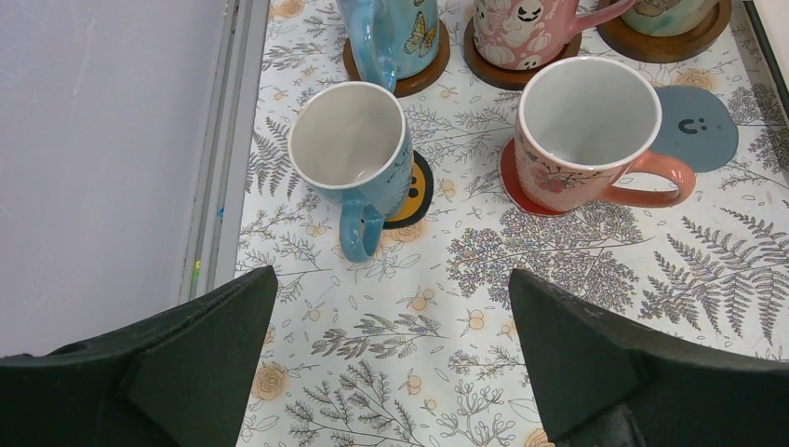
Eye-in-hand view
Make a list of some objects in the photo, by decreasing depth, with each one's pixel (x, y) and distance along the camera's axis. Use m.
- round wooden coaster: [409, 86], 0.388 m
- round wooden coaster: [490, 74], 0.374 m
- round wooden coaster: [635, 45], 0.359 m
- black and yellow coaster: [421, 192], 0.358 m
- red coaster: [508, 172], 0.348 m
- blue mug: [392, 41], 0.335 m
- blue mug: [351, 142], 0.333 m
- gray coaster: [697, 129], 0.331 m
- pink mug: [510, 34], 0.328 m
- pink mug: [583, 123], 0.299 m

